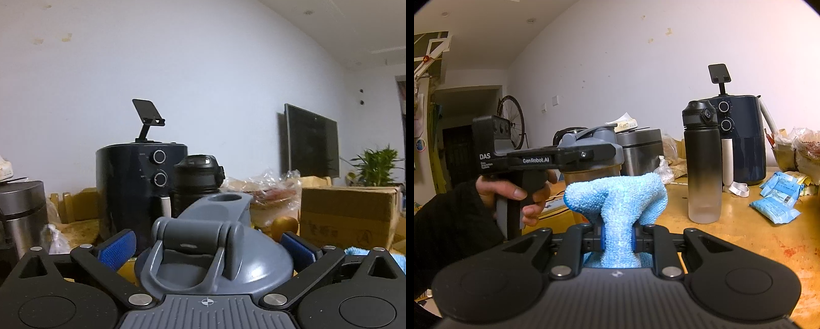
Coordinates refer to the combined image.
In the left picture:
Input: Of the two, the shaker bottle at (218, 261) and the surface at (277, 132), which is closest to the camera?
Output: shaker bottle at (218, 261)
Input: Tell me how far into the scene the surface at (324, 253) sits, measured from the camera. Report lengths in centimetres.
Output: 8.6
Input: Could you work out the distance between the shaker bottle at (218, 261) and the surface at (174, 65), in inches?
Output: 45.4
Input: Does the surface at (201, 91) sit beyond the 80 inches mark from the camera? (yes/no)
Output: No
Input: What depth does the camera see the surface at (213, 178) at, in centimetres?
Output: 32.4
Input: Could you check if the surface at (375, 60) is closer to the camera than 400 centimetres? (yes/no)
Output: Yes
